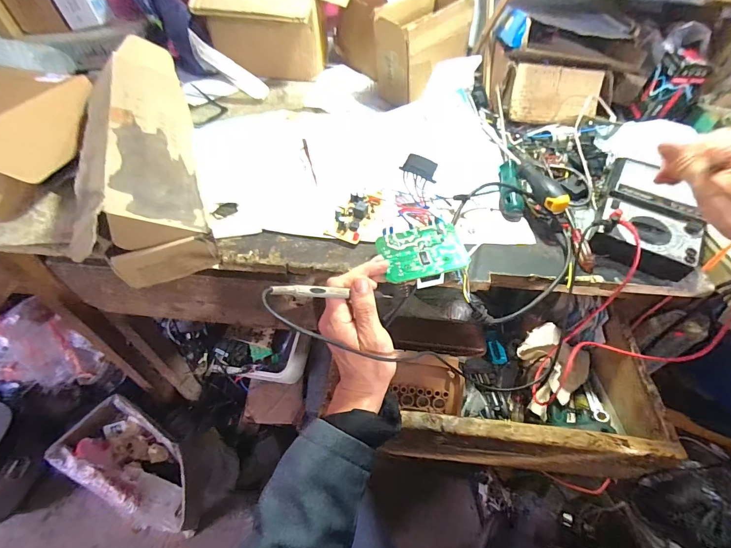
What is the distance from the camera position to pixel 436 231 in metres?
0.419

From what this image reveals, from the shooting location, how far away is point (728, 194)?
29.6 centimetres

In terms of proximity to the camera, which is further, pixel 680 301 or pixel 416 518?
pixel 416 518

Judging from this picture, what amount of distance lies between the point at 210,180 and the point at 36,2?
25.40 inches

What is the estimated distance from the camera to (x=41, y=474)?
88.2cm

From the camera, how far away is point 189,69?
695mm

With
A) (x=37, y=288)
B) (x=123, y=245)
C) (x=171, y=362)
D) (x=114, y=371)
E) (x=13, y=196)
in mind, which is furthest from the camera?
(x=114, y=371)

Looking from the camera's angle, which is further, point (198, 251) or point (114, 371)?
point (114, 371)

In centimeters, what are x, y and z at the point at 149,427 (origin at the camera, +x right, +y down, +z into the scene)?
(-56.2, 39.7, 89.7)

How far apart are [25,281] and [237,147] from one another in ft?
1.532

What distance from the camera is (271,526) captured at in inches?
12.13

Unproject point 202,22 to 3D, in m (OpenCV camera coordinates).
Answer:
(-0.310, -0.476, 0.656)

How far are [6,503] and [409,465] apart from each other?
102.2 centimetres

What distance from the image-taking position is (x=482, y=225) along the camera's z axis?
478mm

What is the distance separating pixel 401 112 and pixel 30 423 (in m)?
1.117

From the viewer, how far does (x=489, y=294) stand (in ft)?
1.939

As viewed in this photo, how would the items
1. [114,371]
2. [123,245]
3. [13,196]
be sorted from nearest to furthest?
[123,245], [13,196], [114,371]

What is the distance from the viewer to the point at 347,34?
2.326 feet

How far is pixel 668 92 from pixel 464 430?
587 mm

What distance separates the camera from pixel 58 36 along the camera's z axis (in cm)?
70.6

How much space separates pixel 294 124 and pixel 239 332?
550 mm

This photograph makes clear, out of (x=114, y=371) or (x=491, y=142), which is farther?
(x=114, y=371)

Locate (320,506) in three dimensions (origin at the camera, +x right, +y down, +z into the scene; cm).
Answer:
(-4.1, 20.9, 31.4)
